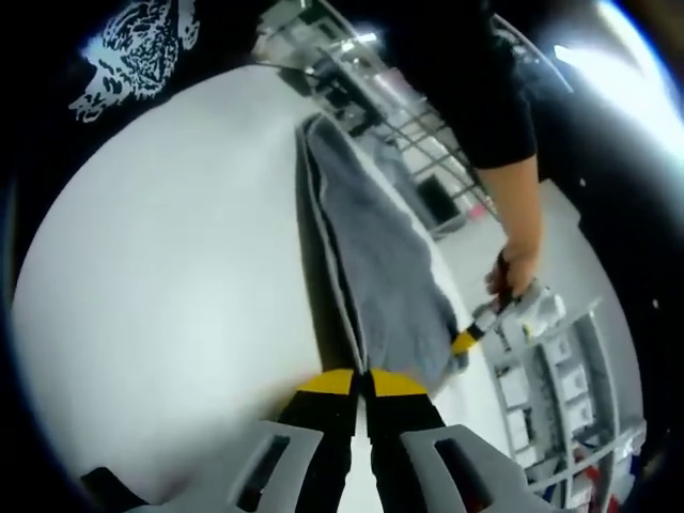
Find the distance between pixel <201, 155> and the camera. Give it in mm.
About 103mm
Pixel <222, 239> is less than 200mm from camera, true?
Yes
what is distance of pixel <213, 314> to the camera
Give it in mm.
About 77mm
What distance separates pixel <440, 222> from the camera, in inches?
About 113.1in
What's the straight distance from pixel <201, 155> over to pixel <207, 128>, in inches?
About 1.4in
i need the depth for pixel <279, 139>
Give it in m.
About 0.205m
